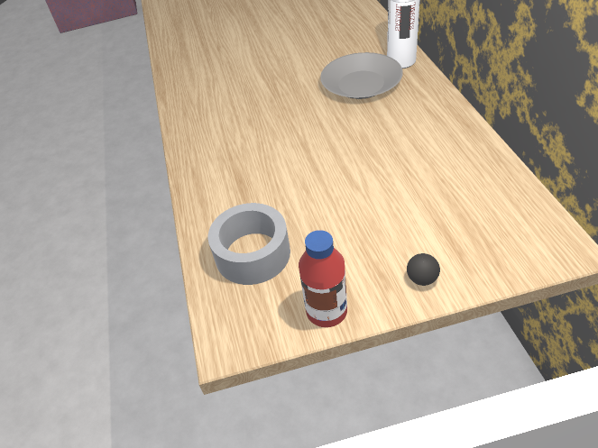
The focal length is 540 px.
Could you figure out which of pixel (242, 23) and the ball at (423, 269) is farther away?
1) the ball at (423, 269)
2) pixel (242, 23)
Answer:
2) pixel (242, 23)
Find the distance between the plate at (361, 75) and the bottle at (323, 280).
1) 42.7 in
2) 84.3 in
3) 21.6 in
Answer:
3) 21.6 in
The ball at (423, 269) from pixel (214, 253), distance?
1) 17.7 in
2) 10.4 in
3) 51.5 in
4) 30.2 in
Answer:
2) 10.4 in
